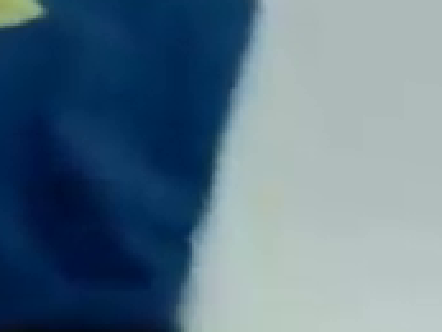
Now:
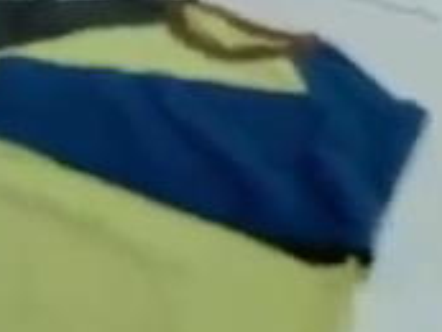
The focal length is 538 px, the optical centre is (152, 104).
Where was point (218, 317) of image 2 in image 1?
out of view
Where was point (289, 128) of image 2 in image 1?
[47, 88]
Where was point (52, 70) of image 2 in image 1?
out of view
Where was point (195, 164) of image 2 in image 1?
out of view
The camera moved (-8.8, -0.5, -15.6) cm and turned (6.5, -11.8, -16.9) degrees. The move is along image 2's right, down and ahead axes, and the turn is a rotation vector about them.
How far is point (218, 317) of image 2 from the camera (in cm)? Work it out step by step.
In image 1: out of view, so can't triangulate
Depth: about 24.2 cm
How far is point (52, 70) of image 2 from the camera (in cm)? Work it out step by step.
In image 1: out of view, so can't triangulate
Depth: about 40.4 cm
